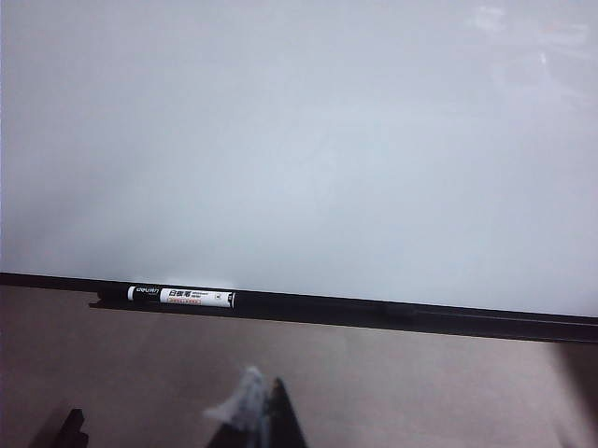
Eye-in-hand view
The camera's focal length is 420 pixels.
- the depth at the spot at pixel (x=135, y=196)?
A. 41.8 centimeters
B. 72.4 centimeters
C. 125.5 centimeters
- A
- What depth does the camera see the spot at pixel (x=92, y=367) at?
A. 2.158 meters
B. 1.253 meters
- B
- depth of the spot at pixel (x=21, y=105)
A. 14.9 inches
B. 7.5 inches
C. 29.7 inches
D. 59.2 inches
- A
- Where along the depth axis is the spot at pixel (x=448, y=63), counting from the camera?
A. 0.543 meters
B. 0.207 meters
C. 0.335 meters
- C
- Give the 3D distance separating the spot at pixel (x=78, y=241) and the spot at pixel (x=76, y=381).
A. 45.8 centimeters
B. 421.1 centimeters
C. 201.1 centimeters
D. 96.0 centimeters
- D
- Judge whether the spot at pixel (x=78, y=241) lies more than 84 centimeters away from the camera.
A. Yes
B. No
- B
